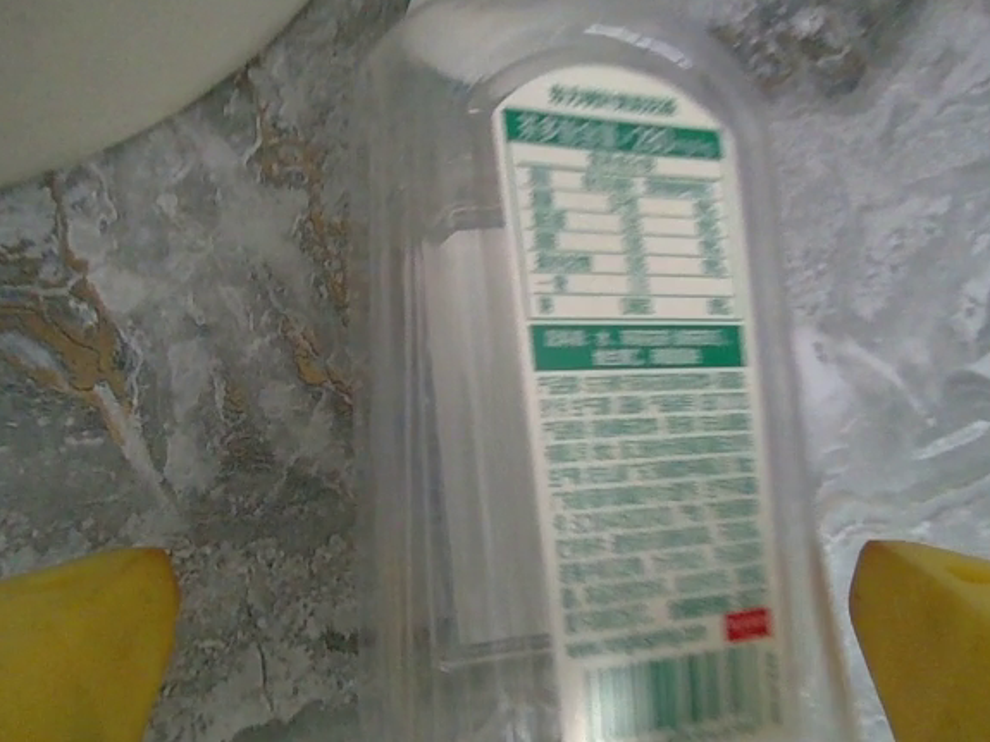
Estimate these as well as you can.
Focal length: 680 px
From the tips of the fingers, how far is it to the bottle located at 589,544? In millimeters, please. roughly 29 millimeters
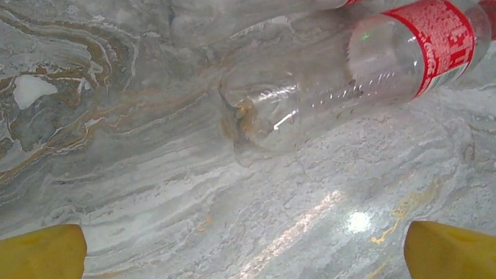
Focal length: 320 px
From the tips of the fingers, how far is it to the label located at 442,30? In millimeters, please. roughly 179 millimeters
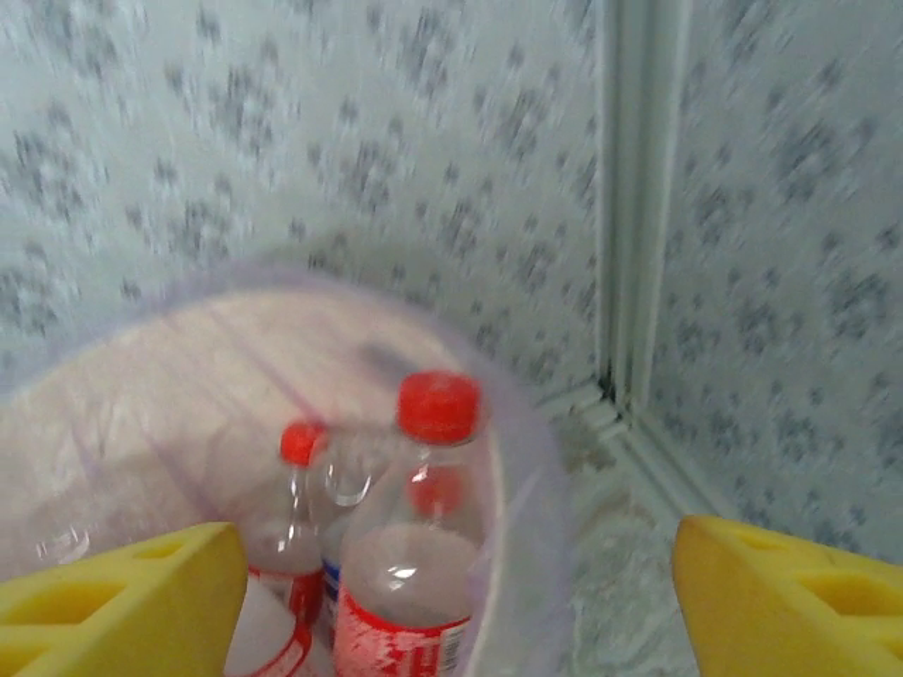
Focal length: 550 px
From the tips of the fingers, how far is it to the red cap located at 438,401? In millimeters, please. roughly 104 millimeters
